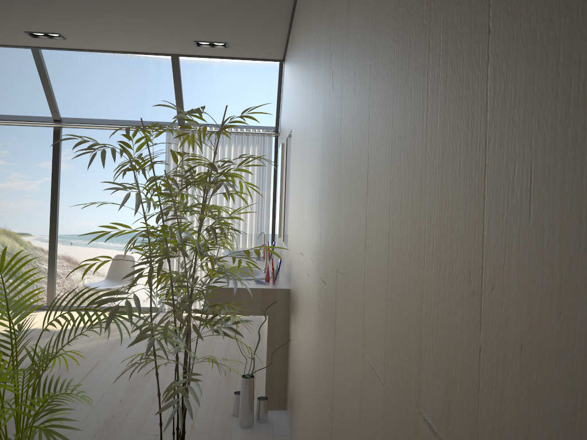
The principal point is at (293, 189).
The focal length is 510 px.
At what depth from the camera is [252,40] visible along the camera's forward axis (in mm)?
4582

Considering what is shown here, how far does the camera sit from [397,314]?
2.66 feet

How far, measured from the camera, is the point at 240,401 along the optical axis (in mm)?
2988

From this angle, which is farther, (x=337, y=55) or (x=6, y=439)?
(x=6, y=439)

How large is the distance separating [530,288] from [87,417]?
128 inches

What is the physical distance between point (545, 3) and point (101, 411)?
3404mm

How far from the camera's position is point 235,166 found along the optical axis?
569 cm

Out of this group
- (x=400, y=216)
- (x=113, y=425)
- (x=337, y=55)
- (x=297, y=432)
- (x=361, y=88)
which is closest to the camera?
(x=400, y=216)

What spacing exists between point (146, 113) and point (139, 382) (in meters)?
13.2

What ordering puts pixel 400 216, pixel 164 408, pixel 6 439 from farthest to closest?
pixel 6 439, pixel 164 408, pixel 400 216

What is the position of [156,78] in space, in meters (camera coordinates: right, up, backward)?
(-4.28, 3.45, -15.81)

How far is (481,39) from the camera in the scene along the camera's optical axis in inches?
21.0

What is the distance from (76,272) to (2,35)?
1174 cm

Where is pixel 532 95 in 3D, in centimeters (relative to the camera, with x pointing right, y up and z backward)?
(20, 8, -43)

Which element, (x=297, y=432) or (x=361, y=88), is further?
(x=297, y=432)

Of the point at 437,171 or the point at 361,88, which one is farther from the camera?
the point at 361,88

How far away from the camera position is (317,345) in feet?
5.87

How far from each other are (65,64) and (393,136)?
16.1 meters

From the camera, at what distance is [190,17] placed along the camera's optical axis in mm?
4021

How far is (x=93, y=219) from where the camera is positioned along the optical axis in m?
15.3

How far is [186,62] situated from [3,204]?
6713mm

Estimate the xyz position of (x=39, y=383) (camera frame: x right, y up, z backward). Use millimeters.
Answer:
(-1089, -833, -2178)

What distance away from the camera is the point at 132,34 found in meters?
4.52
